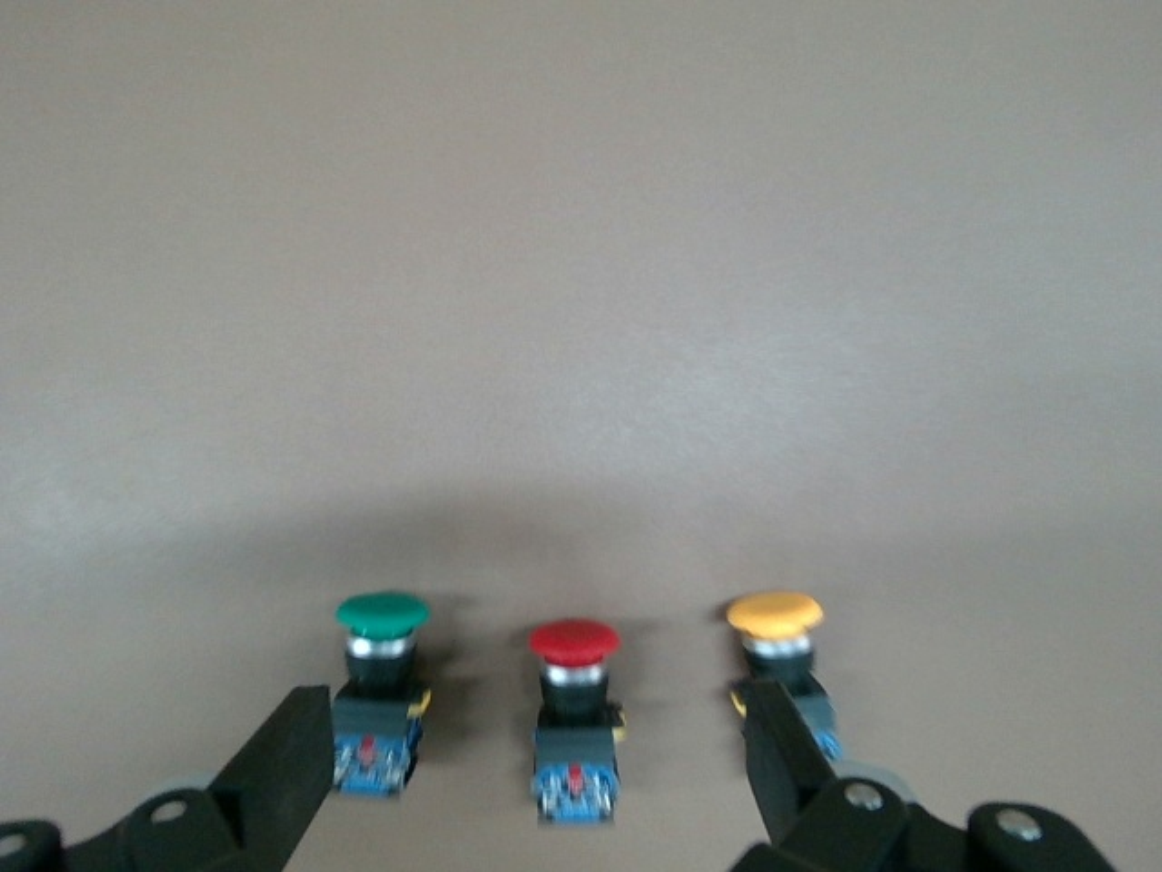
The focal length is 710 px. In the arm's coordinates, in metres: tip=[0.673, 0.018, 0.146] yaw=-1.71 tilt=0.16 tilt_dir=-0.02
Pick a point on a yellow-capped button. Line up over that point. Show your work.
Yellow-capped button: at (776, 616)
Going straight down, the gripper lands at: (565, 587)
Error right in the picture ≈ 0.087 m
Error up in the picture ≈ -0.009 m
Picture right, in the arm's axes = (cos(yaw), sin(yaw)) = (cos(-1.71), sin(-1.71)) = (-0.139, -0.990)
Picture up, in the arm's axes = (-sin(yaw), cos(yaw)) = (0.990, -0.139)
Move = error right × picture right + error up × picture up = 0.087 × (-0.139, -0.990) + (-0.009) × (0.990, -0.139) = (-0.021, -0.085) m
Goal = tip + move = (0.673, 0.018) + (-0.021, -0.085) = (0.652, -0.067) m
Distance to move = √((-0.021)² + (-0.085)²) = 0.088 m
Lined up already (within 0.02 m)? 0.088 ≥ 0.02, so no
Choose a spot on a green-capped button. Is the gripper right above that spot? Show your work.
Green-capped button: at (373, 616)
Going straight down, the gripper lands at: (565, 587)
Error right in the picture ≈ -0.078 m
Error up in the picture ≈ -0.007 m
Picture right, in the arm's axes = (cos(yaw), sin(yaw)) = (cos(-1.71), sin(-1.71)) = (-0.139, -0.990)
Picture up, in the arm's axes = (-sin(yaw), cos(yaw)) = (0.990, -0.139)
Move = error right × picture right + error up × picture up = -0.078 × (-0.139, -0.990) + (-0.007) × (0.990, -0.139) = (0.004, 0.078) m
Goal = tip + move = (0.673, 0.018) + (0.004, 0.078) = (0.677, 0.096) m
Distance to move = √(0.004² + 0.078²) = 0.078 m
Lined up (within 0.02 m)? 0.078 ≥ 0.02, so no
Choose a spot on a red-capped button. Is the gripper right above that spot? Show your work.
Red-capped button: at (571, 644)
Going straight down, the gripper lands at: (565, 587)
Error right in the picture ≈ 0.003 m
Error up in the picture ≈ -0.020 m
Picture right, in the arm's axes = (cos(yaw), sin(yaw)) = (cos(-1.71), sin(-1.71)) = (-0.139, -0.990)
Picture up, in the arm's axes = (-sin(yaw), cos(yaw)) = (0.990, -0.139)
Move = error right × picture right + error up × picture up = 0.003 × (-0.139, -0.990) + (-0.020) × (0.990, -0.139) = (-0.020, 0.000) m
Goal = tip + move = (0.673, 0.018) + (-0.020, 0.000) = (0.653, 0.018) m
Distance to move = √((-0.020)² + 0.000²) = 0.02000 m
Lined up (within 0.02 m)? 0.02000 ≥ 0.02, so no
